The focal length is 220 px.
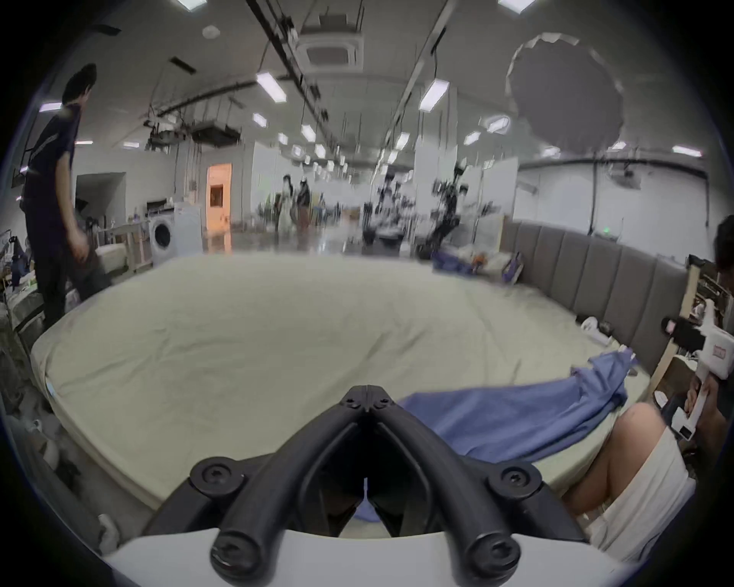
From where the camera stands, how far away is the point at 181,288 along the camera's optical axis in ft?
1.936

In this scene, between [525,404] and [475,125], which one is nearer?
[525,404]

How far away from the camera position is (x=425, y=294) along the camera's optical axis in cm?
73.7

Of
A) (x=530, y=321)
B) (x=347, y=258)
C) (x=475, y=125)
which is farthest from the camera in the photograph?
(x=475, y=125)

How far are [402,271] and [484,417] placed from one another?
2.559 ft

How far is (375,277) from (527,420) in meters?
0.715

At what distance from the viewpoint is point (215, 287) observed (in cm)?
62.5

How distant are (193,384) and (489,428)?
0.451 metres

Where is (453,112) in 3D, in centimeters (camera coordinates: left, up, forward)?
(-256.0, 537.6, 458.3)

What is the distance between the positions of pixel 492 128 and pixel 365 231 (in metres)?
6.303

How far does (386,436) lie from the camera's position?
75 millimetres

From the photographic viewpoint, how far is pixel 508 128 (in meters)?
4.974

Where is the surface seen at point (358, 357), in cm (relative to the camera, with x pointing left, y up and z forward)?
(1.6, -11.6, 38.7)

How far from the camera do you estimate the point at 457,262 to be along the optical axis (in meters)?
1.109

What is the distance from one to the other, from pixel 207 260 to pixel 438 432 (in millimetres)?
1251

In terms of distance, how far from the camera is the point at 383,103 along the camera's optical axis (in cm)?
513.5

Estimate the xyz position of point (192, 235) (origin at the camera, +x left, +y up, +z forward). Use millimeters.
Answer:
(2349, 793, 2231)

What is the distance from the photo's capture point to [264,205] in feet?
19.991

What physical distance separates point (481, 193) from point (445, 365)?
12.059 ft

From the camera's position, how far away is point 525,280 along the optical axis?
3.158 ft

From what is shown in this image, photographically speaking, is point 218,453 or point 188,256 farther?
point 188,256

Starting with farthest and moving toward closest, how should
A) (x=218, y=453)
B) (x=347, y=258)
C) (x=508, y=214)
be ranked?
(x=508, y=214) → (x=347, y=258) → (x=218, y=453)

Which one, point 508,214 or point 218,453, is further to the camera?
point 508,214
